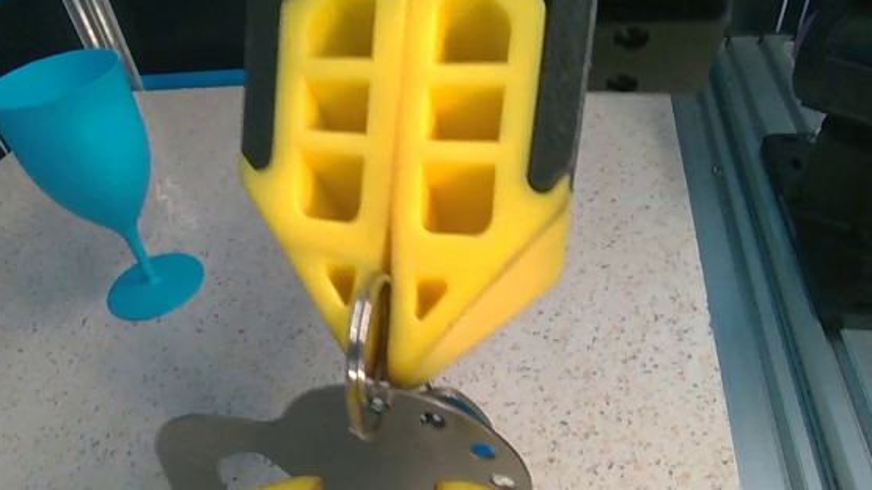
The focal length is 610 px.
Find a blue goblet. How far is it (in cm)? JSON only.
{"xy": [63, 109], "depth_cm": 32.9}
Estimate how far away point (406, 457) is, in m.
0.103
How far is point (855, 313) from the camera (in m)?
0.330
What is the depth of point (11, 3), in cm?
69.2
